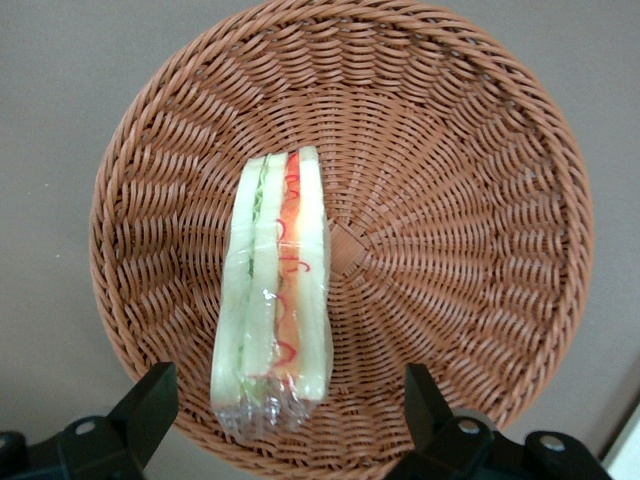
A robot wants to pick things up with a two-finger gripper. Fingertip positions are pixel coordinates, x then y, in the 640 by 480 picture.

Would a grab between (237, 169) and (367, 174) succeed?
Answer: No

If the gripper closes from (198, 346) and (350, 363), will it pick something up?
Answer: Yes

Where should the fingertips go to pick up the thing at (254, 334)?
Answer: [[199, 366], [355, 302]]

